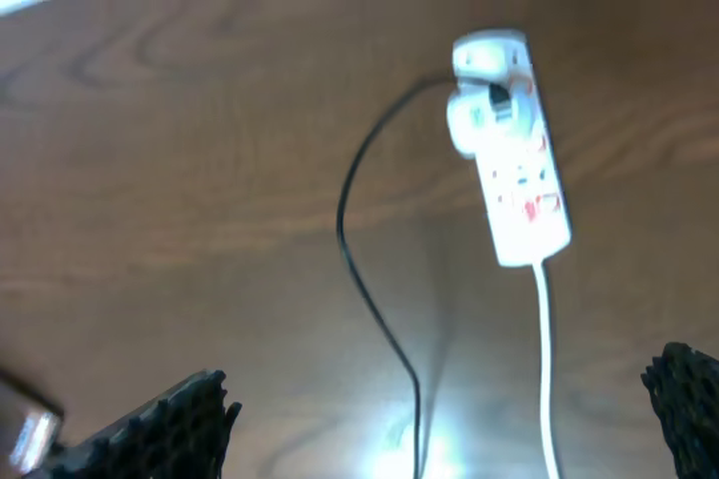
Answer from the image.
Sideways distance, fingertips to the socket at x=517, y=180? Answer in a sentence.
The sideways correction needed to align the end effector with the socket at x=517, y=180 is 3 in right.
tcp to the socket at x=517, y=180 along the approach axis, how far
Answer in a sentence.
The remaining forward travel before the fingers are even with the socket at x=517, y=180 is 12 in.
